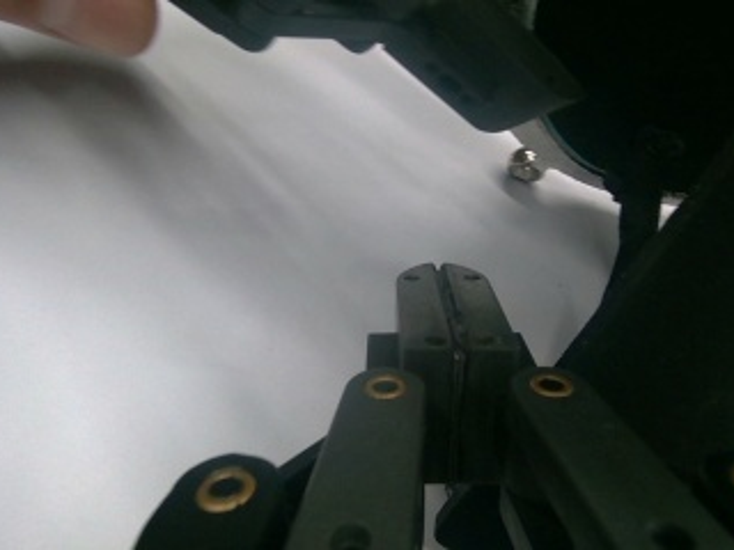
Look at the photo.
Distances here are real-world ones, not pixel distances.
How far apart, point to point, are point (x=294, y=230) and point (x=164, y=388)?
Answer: ~52 mm
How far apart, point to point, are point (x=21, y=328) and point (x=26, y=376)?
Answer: ~12 mm
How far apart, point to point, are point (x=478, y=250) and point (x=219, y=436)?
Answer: ~83 mm
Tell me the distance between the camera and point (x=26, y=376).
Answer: ~110 mm
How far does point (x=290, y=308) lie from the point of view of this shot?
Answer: ~126 mm
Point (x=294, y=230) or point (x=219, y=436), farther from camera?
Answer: point (x=294, y=230)
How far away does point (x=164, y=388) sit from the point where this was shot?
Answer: ~112 mm
